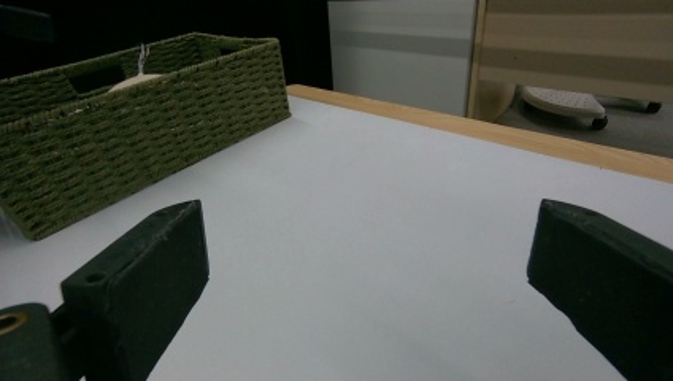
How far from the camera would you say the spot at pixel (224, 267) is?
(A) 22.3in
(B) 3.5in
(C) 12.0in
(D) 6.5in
(C) 12.0in
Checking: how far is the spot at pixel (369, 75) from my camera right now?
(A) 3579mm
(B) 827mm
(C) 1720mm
(C) 1720mm
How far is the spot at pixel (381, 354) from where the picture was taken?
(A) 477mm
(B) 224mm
(B) 224mm
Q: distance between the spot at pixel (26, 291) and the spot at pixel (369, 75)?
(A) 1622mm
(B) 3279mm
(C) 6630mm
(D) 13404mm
(A) 1622mm
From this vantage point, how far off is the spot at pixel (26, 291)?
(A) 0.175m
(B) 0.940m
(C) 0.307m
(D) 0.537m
(C) 0.307m
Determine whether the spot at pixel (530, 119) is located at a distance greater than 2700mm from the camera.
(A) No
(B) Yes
(A) No
